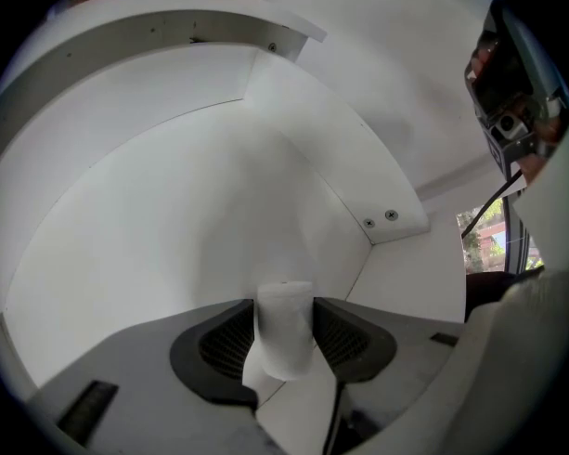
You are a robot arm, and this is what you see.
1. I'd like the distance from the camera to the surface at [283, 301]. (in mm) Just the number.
83
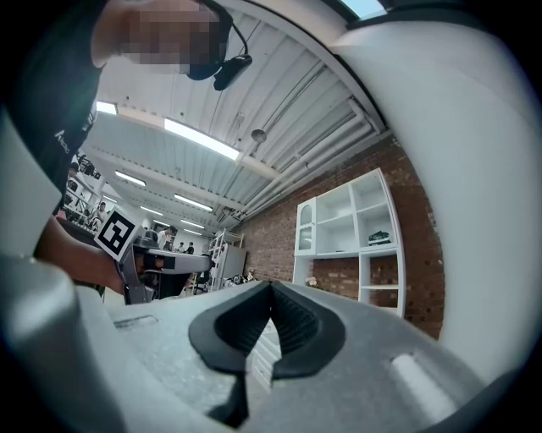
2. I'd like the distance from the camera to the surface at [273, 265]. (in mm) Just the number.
2308
